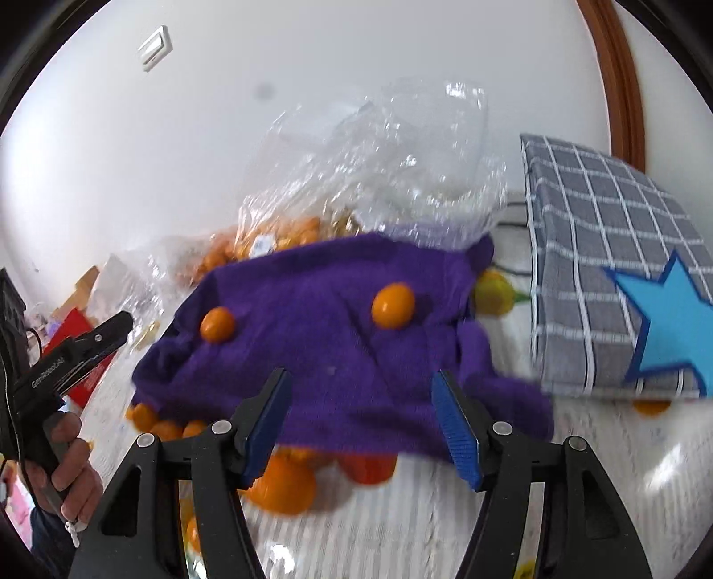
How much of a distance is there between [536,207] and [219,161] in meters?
0.53

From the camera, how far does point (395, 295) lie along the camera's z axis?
8.21 inches

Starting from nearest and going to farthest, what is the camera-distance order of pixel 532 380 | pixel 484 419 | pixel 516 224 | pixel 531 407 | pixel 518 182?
pixel 484 419
pixel 531 407
pixel 532 380
pixel 516 224
pixel 518 182

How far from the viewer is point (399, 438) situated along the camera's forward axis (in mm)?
135

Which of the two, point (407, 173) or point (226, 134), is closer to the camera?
point (407, 173)

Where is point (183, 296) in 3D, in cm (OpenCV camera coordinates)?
(-30.1, -1.2, 39.3)

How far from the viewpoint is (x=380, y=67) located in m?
0.30

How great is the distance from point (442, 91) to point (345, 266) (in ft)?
0.69

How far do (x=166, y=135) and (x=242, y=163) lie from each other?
214mm

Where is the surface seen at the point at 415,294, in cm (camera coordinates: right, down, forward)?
(4.8, -0.8, 24.3)

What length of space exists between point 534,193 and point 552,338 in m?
0.18

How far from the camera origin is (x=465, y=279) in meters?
0.19

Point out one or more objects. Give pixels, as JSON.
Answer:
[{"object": "blue star", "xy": [672, 324]}]

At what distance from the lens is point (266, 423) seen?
0.08m

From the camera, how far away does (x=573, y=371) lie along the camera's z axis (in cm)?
12.2

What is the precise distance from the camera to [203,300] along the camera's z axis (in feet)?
1.07

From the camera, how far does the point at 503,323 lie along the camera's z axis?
19.6cm

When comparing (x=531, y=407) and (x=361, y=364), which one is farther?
(x=361, y=364)
